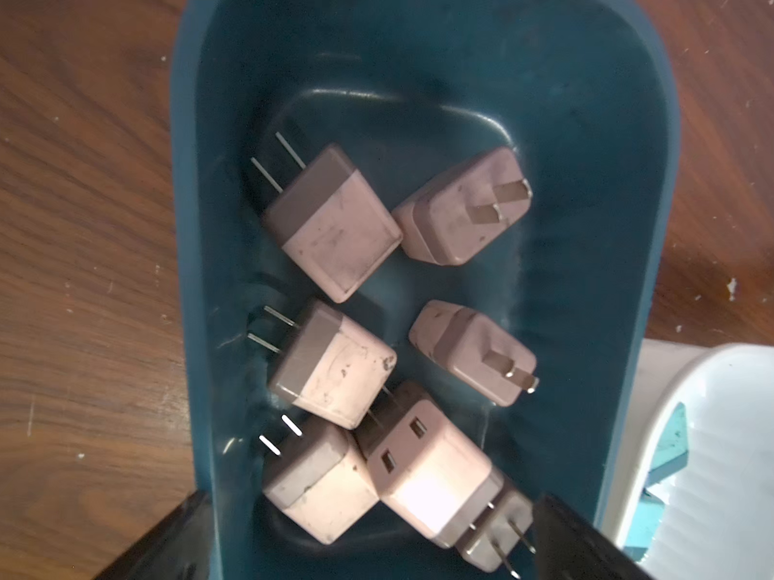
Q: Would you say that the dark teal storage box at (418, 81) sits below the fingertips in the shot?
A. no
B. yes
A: A.
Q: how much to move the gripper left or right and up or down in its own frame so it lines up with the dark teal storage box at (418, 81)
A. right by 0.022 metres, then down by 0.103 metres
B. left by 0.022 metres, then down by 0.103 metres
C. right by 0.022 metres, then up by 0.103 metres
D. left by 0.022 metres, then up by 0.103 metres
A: C.
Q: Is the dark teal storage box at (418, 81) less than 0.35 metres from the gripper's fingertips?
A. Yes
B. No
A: A.
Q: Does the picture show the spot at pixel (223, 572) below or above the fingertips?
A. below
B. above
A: A.
